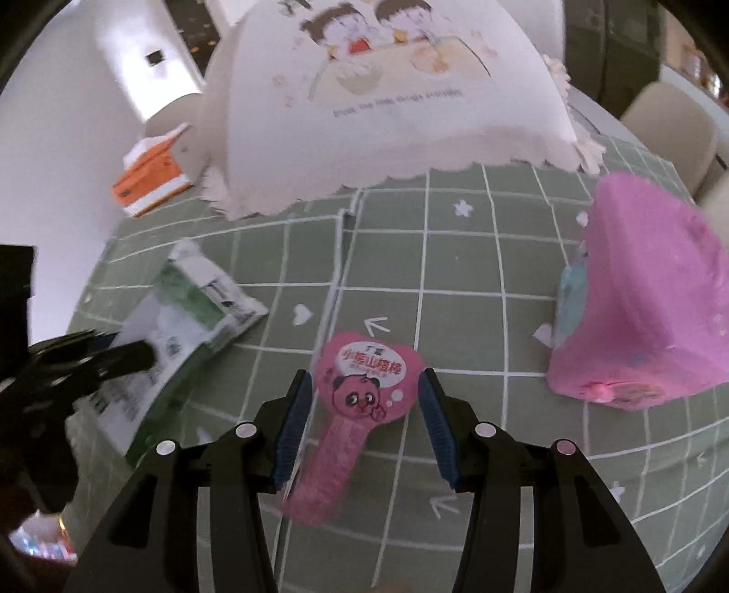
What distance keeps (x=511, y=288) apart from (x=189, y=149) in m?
0.441

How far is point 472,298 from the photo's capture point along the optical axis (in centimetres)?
15.7

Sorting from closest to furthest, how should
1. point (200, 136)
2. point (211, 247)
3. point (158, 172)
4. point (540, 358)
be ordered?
1. point (540, 358)
2. point (211, 247)
3. point (158, 172)
4. point (200, 136)

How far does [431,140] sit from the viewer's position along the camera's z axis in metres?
0.213

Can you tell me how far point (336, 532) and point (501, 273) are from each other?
0.175 m

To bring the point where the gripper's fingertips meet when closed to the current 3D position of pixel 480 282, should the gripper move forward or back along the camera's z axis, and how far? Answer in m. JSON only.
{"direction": "forward", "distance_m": 0.031}

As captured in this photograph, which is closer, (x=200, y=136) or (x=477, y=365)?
(x=477, y=365)

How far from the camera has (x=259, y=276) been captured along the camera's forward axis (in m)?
0.198

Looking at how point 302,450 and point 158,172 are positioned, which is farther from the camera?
point 158,172

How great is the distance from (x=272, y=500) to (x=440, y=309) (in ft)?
0.477

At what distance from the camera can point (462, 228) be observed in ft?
0.599

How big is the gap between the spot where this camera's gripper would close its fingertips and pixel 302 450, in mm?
53

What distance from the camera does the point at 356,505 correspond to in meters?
0.116

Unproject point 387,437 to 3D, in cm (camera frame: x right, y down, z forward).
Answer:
(1.1, 6.5, 13.0)

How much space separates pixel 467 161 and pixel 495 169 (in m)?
0.026

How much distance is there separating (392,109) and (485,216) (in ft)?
0.411

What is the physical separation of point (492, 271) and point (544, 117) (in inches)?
7.47

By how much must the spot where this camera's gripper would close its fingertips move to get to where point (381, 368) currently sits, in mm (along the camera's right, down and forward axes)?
(6, -8, 1)

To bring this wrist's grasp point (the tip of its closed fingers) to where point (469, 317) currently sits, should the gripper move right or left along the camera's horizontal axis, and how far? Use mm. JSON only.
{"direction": "right", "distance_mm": 58}

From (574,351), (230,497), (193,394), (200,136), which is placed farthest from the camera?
(200,136)

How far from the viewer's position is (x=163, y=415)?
0.158 metres

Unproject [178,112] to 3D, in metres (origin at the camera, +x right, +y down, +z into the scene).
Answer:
(-0.763, -0.794, 0.752)

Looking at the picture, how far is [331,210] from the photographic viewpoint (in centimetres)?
21.1

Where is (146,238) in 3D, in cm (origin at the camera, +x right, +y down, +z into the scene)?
(-29.8, -9.3, 29.1)

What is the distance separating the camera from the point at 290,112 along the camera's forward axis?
0.205m

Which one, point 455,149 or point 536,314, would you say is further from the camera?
point 455,149

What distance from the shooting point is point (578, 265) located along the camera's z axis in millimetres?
96
